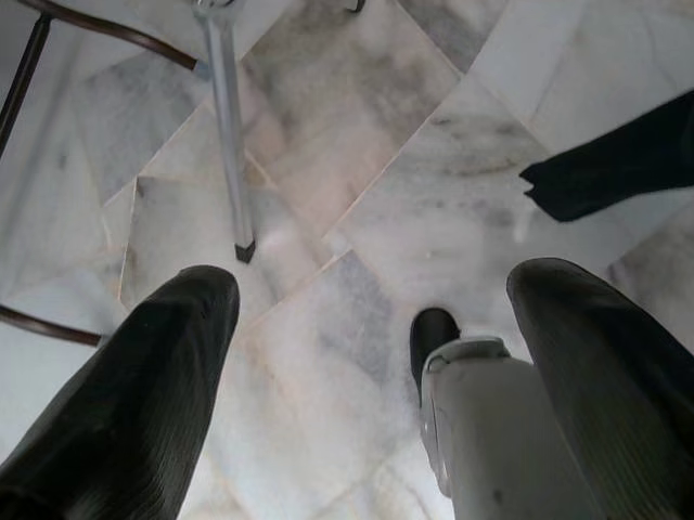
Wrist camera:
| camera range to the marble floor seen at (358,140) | 66.9 cm. |
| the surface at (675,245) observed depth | 60.2 cm. |
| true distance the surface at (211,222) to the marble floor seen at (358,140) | 25.8 cm. |
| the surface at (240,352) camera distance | 64.5 cm. |
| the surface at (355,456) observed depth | 60.8 cm. |
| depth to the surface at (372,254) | 64.3 cm. |
